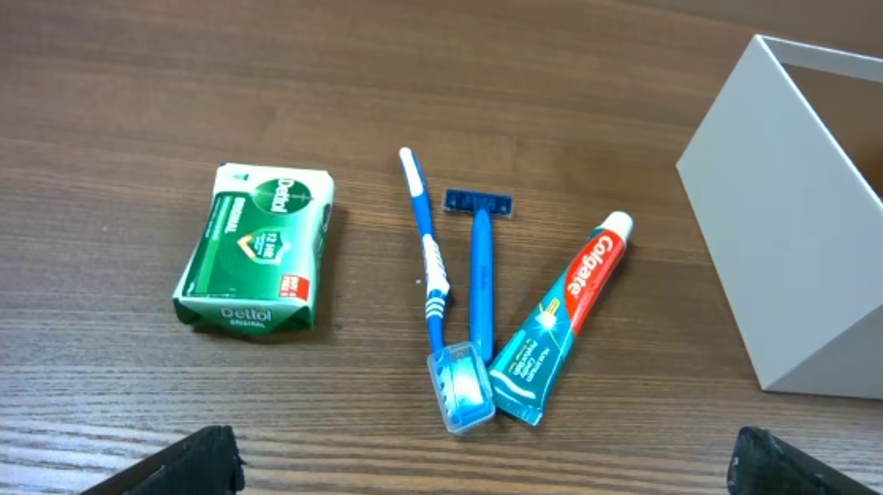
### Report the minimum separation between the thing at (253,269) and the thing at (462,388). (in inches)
~1.7 in

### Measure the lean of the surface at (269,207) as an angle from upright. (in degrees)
~89°

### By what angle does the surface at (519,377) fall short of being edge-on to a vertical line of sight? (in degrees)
~84°

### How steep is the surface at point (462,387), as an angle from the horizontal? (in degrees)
~8°

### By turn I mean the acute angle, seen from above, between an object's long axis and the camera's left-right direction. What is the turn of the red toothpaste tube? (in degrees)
~59°

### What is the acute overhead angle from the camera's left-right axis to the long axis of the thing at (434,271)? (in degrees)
~80°

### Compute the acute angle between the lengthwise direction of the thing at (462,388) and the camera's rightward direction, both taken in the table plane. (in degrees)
~77°

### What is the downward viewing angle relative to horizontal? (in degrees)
~48°

